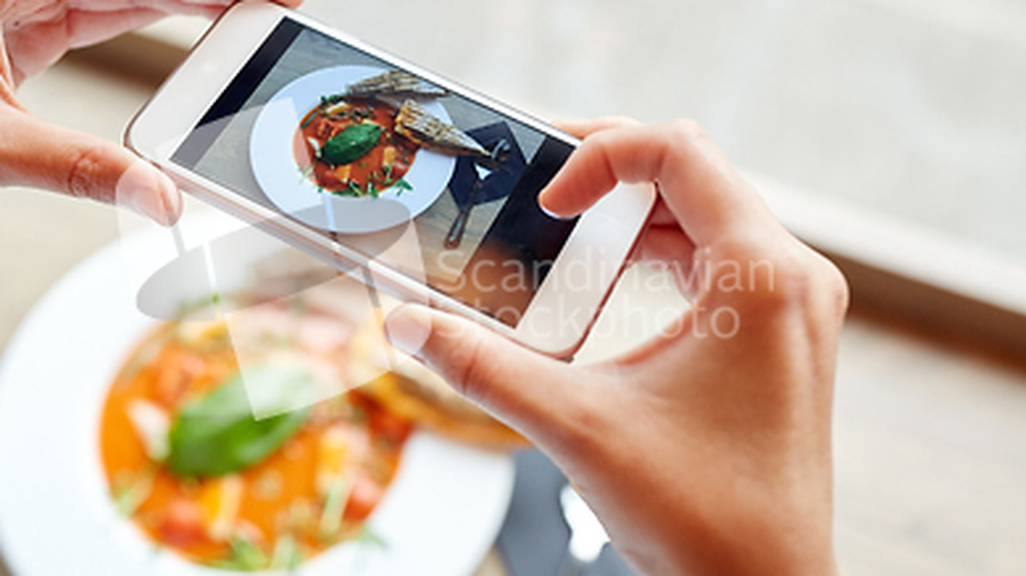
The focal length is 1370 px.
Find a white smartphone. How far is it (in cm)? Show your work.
Pixel: (390, 174)
Opposite edges: (174, 74), (611, 280)
Apparent span = sqrt((611 - 174)**2 + (280 - 74)**2) = 483 px
True span ~ 12.8 cm
Distance = focal length * true span / apparent span = 1370 * 12.8 / 483 = 36.3 cm
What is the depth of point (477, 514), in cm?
41.5
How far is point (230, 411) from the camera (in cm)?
43.2
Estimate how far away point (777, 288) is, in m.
0.314
